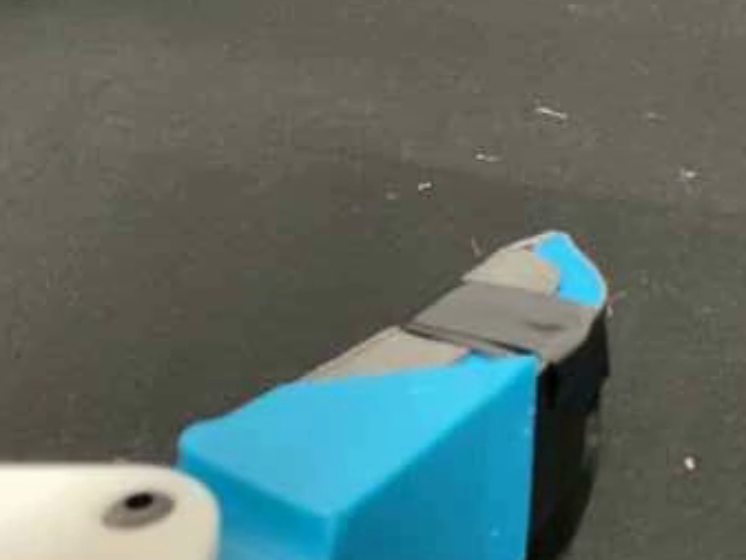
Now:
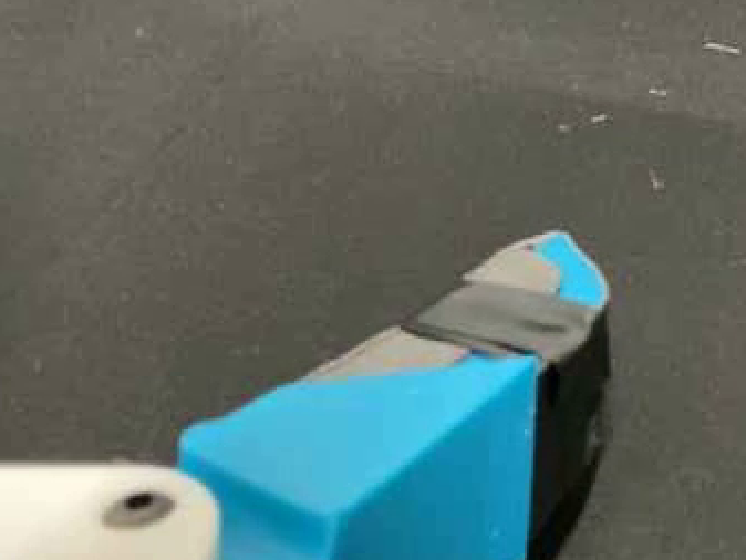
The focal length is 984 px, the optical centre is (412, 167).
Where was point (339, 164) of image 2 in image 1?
[168, 238]
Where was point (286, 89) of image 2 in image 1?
[122, 158]
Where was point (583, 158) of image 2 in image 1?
[410, 227]
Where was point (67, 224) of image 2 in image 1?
out of view
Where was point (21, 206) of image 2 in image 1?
out of view
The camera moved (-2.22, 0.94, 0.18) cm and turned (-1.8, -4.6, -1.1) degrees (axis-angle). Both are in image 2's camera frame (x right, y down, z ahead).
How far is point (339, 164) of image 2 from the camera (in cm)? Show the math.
Same point in image 1: (168, 238)
Lens distortion: small
With the camera's turn undone = (168, 238) rotated by (1.8, 4.6, 1.1) degrees = (250, 202)
Parallax in x = 250 − 339 = -89 px
Pixels from centre = 250 − 412 = -162 px
Depth = (focal length × move right − pixels from centre × move ahead) ÷ parallax = (984 × (-2.22) − (-162) × 0.18) ÷ (-89) = (-2184.48 − (-29.16)) ÷ (-89) = -2155.32 ÷ (-89) = 24.2 cm
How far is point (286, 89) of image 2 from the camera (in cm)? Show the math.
Same point in image 1: (122, 158)
Lens distortion: small
With the camera's turn undone = (122, 158) rotated by (1.8, 4.6, 1.1) degrees = (206, 123)
Parallax in x = 206 − 286 = -80 px
Pixels from centre = 206 − 412 = -206 px
Depth = (focal length × move right − pixels from centre × move ahead) ÷ parallax = (984 × (-2.22) − (-206) × 0.18) ÷ (-80) = (-2184.48 − (-37.08)) ÷ (-80) = -2147.4 ÷ (-80) = 26.8 cm
